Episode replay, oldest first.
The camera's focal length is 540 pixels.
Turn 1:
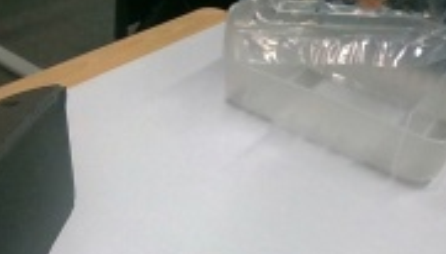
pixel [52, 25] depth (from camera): 218 centimetres
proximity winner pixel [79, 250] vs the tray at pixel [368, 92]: pixel [79, 250]
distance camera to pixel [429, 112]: 50 centimetres
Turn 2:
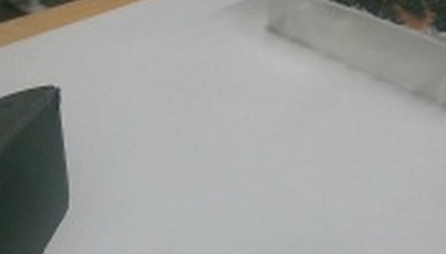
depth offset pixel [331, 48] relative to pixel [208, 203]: 16 centimetres
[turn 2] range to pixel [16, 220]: 8 centimetres
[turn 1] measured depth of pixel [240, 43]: 50 centimetres
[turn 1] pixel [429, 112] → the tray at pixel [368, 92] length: 6 centimetres
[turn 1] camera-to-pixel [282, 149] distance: 48 centimetres
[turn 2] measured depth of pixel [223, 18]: 54 centimetres
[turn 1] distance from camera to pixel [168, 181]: 42 centimetres
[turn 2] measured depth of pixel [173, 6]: 55 centimetres
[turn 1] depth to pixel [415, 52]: 47 centimetres
